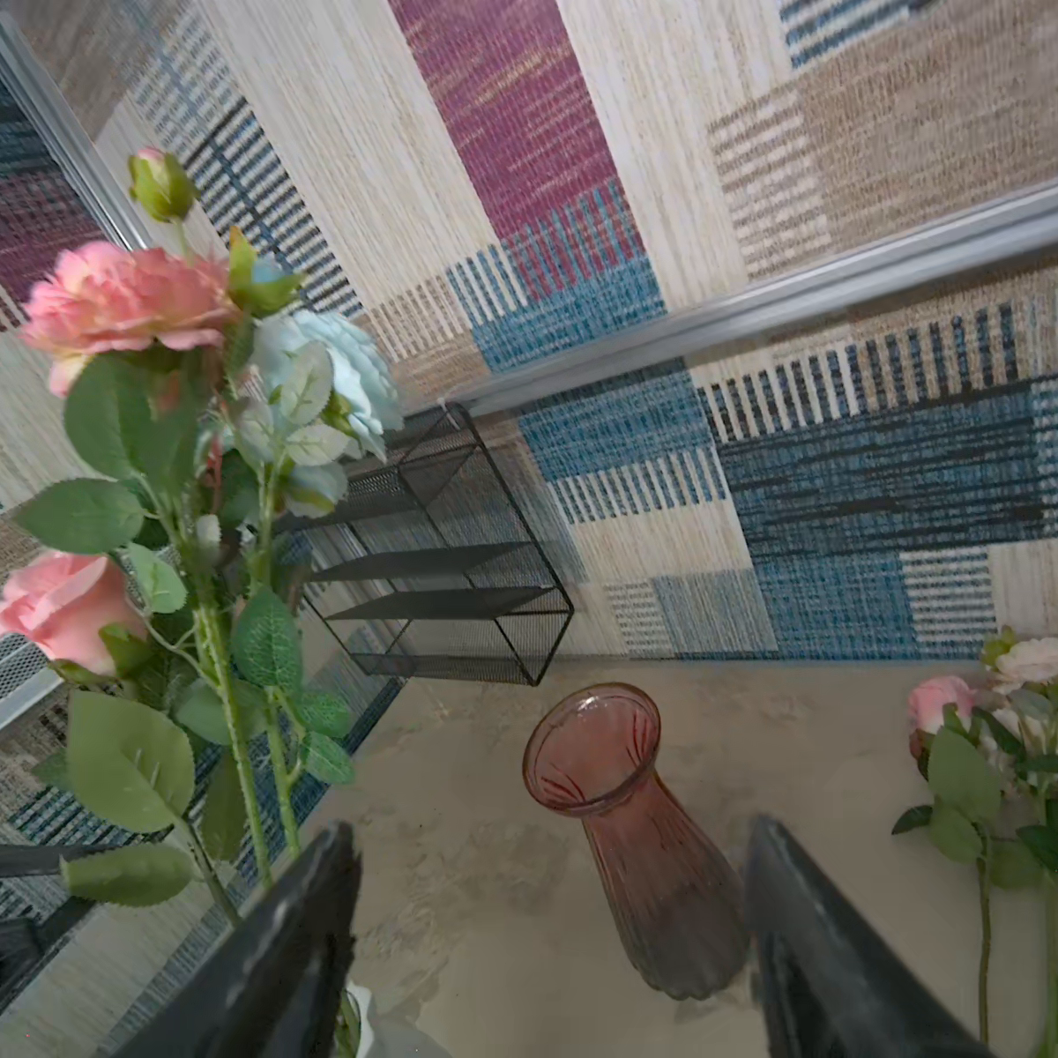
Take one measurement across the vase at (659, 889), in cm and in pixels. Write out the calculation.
True span ≈ 23.2 cm
Opposite edges: (567, 697), (710, 994)
Span in pixels = √((710 − 567)² + (994 − 697)²) = 330 px
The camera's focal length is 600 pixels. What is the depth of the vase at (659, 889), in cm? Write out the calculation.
Distance = focal length × true span ÷ span in pixels = 600 × 23.2 ÷ 330 = 42.2 cm
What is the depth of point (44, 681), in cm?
61.4
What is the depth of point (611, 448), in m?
0.661
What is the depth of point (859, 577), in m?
0.610
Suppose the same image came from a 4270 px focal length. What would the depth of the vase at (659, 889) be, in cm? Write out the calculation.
Distance = focal length × true span ÷ span in pixels = 4270 × 23.2 ÷ 330 = 300.2 cm
